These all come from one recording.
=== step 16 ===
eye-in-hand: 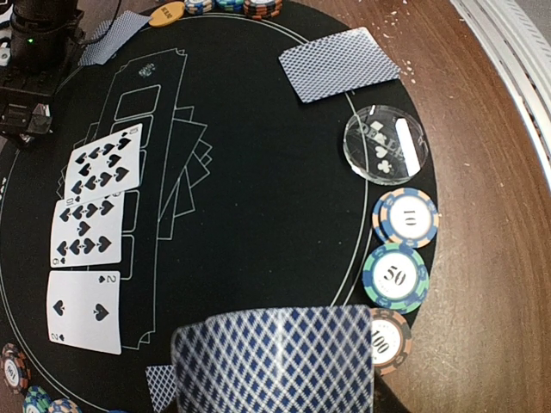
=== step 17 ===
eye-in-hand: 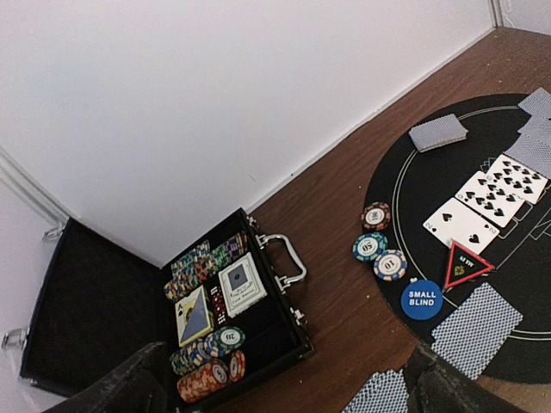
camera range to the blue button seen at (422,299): 28.8 centimeters.
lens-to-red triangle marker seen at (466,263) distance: 27.8 centimeters.
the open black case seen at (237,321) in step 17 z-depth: 38.3 centimeters.
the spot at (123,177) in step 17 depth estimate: 44.9 centimeters.
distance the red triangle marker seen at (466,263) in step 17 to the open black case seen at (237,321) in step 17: 30.4 centimeters.
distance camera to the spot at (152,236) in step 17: 53.1 centimeters.
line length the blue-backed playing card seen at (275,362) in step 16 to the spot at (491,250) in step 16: 18.6 centimeters.
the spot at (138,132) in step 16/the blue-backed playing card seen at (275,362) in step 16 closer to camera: The blue-backed playing card seen at (275,362) in step 16.
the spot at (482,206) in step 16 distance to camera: 17.6 centimeters.
